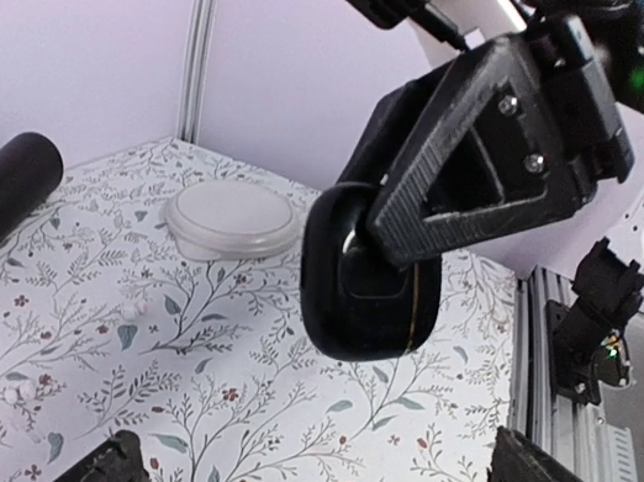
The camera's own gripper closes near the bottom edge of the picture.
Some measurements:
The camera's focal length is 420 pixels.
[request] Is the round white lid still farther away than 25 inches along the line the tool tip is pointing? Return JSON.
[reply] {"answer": false}
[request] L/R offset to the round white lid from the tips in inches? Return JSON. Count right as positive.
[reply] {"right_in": -5.0}
